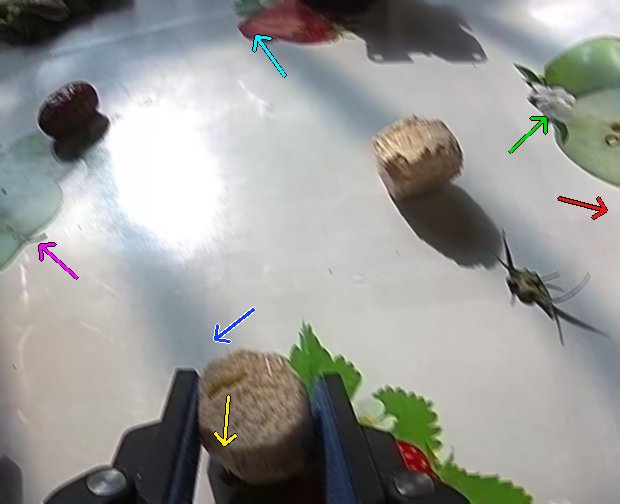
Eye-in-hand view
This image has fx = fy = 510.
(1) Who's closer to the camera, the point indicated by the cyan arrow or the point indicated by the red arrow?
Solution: The point indicated by the red arrow
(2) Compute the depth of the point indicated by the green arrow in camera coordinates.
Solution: 19.6 cm
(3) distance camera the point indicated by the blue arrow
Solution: 14.7 cm
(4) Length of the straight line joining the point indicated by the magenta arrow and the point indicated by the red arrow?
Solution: 21.3 cm
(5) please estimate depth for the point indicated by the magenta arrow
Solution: 17.6 cm
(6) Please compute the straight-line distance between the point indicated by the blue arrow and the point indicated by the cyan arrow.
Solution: 17.9 cm
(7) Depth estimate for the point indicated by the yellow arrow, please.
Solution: 10.0 cm
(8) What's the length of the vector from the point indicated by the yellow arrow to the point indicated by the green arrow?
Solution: 18.1 cm
